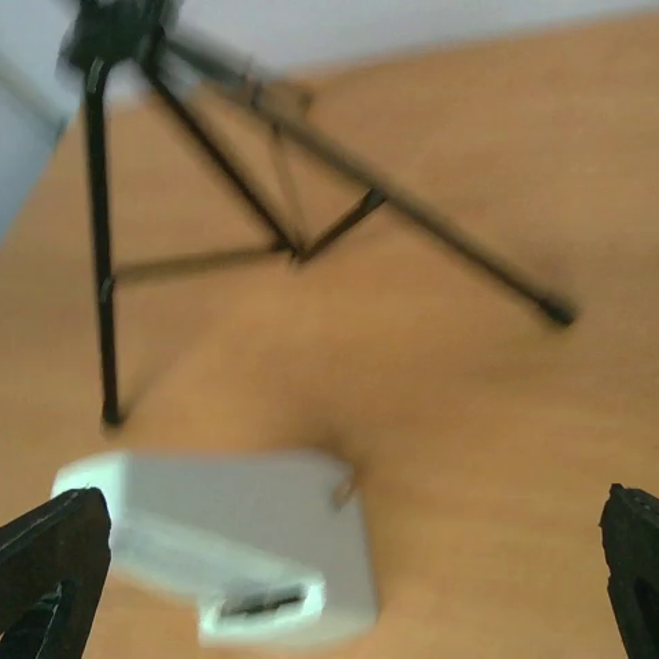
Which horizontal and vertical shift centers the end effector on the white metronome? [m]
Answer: 0.052 to the left and 0.125 down
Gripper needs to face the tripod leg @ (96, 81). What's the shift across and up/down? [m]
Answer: 0.135 to the left and 0.065 up
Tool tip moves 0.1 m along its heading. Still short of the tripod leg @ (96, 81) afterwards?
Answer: yes
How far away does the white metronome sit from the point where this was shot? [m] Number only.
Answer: 0.250
